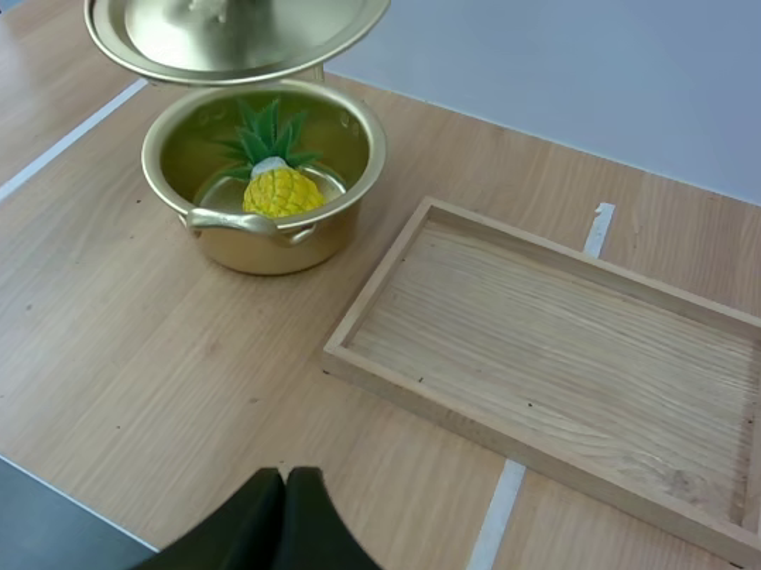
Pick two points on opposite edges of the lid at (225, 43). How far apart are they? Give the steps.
Physical span ≈ 13.8 cm
Edges: (96, 43), (353, 43)
Span in pixels = 353 - 96 = 257 px
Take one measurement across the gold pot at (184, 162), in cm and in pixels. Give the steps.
Physical span ≈ 14.7 cm
Edges: (156, 192), (383, 164)
Span in pixels = sqrt((383 - 156)^2 + (192 - 164)^2) = 229 px
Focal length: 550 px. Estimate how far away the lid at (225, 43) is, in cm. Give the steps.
Distance = focal length * physical span / span in pixels = 550 * 13.8 / 257 = 29.5 cm
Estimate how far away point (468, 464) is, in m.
0.325
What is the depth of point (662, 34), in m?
0.396
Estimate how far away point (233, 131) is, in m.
0.435
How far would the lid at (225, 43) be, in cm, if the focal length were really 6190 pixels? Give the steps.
Distance = focal length * physical span / span in pixels = 6190 * 13.8 / 257 = 332.4 cm
